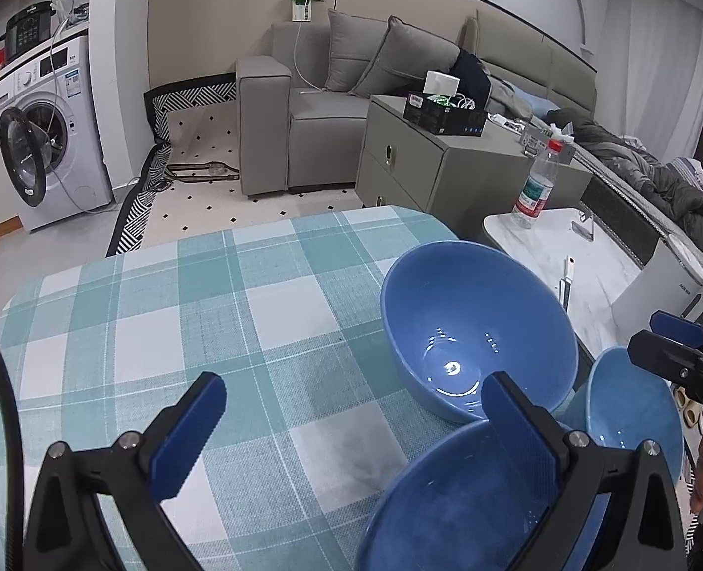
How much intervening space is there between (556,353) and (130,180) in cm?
156.4

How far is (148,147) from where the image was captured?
4.154 feet

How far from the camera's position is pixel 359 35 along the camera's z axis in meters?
1.12

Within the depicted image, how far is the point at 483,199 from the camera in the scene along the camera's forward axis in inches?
27.83

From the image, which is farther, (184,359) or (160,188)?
(160,188)

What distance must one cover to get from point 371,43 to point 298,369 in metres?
1.56

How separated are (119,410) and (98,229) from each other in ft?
4.05

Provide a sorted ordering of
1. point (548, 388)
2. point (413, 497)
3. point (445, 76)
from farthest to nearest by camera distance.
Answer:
1. point (445, 76)
2. point (548, 388)
3. point (413, 497)

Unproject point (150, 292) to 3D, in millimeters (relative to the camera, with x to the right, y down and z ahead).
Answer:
(-219, 8, 281)

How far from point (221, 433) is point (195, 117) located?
1817 millimetres

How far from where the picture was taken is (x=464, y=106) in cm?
64.7

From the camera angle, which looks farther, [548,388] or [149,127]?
[149,127]

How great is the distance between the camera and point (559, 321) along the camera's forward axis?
0.22m

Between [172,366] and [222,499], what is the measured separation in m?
0.12

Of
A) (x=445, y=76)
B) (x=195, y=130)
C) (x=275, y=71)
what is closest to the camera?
(x=445, y=76)

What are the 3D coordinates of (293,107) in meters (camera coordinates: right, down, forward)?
(-0.230, -0.705, 1.049)

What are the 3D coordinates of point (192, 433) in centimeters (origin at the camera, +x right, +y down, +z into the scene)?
(-4.9, 4.6, 7.7)

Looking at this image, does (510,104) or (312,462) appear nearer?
(312,462)

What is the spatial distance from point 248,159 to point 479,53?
5.623 ft

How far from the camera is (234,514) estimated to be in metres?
0.16

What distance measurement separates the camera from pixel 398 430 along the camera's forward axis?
0.740 ft

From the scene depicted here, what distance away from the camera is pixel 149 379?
0.22 metres

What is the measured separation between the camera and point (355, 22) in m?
1.08
